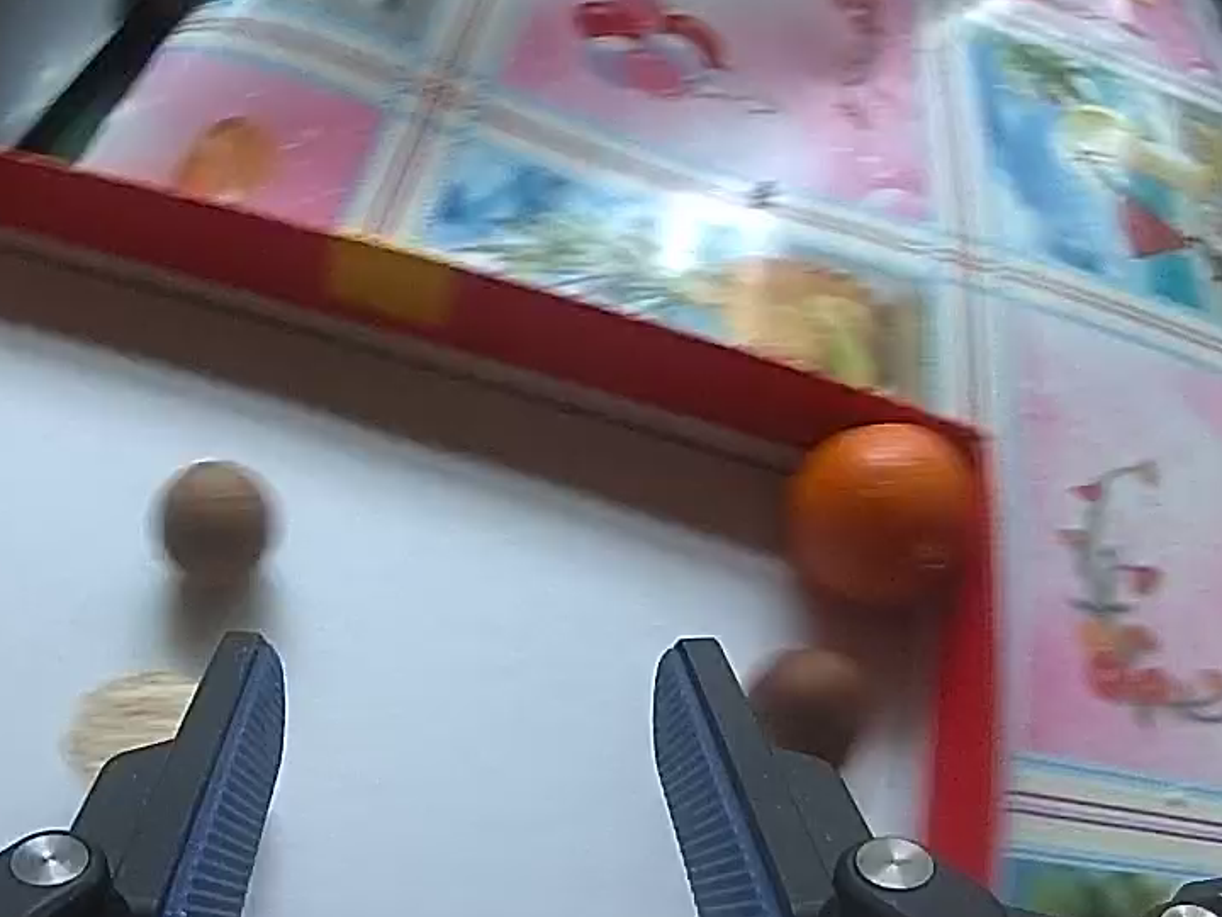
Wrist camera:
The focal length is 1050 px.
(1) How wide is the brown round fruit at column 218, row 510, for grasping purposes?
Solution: Around 2.0 centimetres, I'd say.
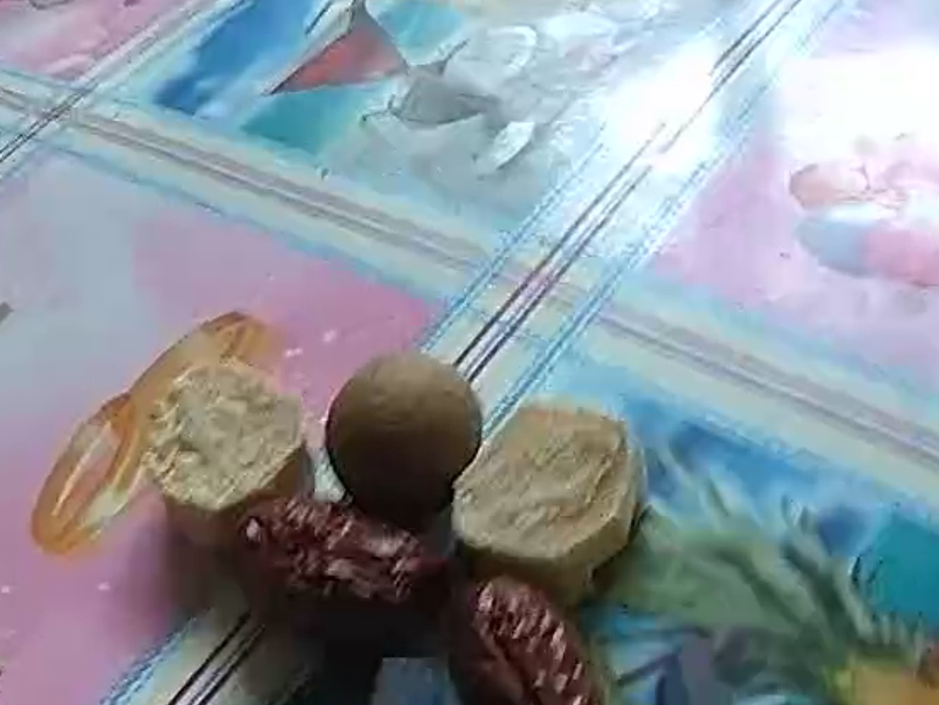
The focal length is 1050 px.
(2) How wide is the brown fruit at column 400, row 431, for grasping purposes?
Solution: Around 2.0 centimetres, I'd say.
